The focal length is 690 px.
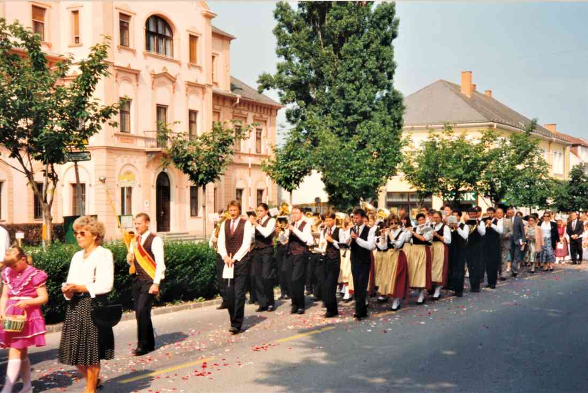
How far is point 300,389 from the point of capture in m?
6.93

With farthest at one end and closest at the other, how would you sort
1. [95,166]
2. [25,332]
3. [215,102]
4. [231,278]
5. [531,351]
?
[215,102] → [95,166] → [231,278] → [531,351] → [25,332]

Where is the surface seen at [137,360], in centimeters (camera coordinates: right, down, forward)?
(-196, 205, 857)

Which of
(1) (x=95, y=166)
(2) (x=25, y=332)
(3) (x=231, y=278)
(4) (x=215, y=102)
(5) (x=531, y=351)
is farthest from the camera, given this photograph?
(4) (x=215, y=102)

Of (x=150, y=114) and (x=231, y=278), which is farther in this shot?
(x=150, y=114)

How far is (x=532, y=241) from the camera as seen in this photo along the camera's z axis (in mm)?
22406

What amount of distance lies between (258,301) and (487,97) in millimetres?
59246

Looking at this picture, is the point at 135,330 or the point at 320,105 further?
the point at 320,105

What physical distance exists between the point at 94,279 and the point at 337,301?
8435mm

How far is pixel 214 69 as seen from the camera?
1743 inches

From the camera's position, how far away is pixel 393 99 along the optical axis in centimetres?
3825

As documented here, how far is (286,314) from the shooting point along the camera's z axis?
12.7 metres

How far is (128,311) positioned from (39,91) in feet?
19.9

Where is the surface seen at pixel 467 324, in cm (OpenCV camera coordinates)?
(279, 205, 1098)

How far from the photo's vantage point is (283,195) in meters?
51.4

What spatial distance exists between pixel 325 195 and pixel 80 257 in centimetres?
4257

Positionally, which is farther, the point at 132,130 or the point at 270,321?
the point at 132,130

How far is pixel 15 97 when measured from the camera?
15609 mm

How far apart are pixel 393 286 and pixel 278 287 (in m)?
4.37

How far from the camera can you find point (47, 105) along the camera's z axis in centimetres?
1488

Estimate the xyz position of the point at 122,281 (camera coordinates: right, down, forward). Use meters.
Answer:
(-3.05, 1.51, 12.20)

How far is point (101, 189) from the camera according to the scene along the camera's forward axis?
111ft

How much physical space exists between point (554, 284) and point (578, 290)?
1.52 meters
